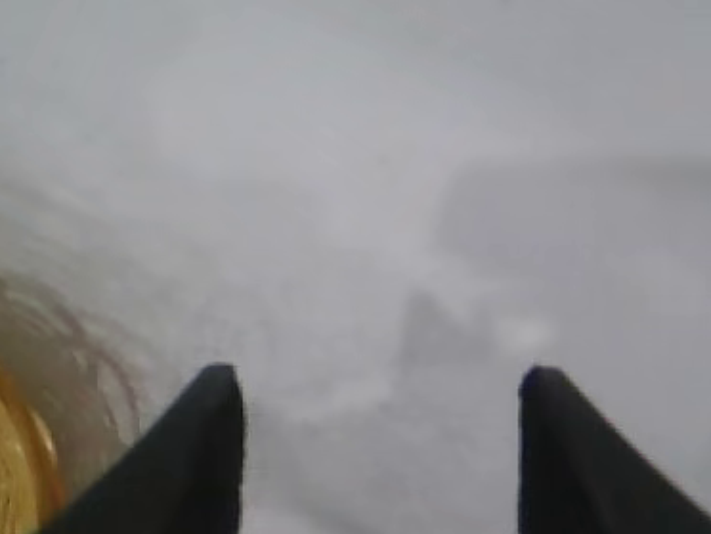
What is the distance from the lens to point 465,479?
0.233 metres

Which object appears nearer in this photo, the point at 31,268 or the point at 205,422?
the point at 205,422

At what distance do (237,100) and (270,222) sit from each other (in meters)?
0.035

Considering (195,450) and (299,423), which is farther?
(299,423)

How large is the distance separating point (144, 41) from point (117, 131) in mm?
26

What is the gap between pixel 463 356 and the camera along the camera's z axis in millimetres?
235

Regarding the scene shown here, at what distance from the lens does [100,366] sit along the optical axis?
262mm

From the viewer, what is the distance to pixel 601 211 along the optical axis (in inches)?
9.05

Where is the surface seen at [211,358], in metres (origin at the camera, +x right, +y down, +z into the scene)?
(-0.037, 0.023, 0.254)

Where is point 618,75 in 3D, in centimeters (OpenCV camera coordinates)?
(6.3, -4.6, 23.2)

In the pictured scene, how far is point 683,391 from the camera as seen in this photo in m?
0.221

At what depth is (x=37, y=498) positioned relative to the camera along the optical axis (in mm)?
236

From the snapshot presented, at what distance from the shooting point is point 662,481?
0.311 feet

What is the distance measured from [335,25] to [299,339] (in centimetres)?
8.2

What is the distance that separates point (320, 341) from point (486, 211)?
0.172 ft

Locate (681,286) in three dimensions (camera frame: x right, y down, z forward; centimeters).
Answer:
(7.4, 0.4, 22.4)

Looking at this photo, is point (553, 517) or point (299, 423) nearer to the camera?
point (553, 517)

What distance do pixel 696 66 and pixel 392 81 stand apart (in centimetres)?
7.4

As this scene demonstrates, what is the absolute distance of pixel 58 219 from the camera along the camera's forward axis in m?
0.270

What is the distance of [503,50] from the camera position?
0.241 meters

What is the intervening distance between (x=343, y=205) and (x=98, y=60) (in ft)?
0.275
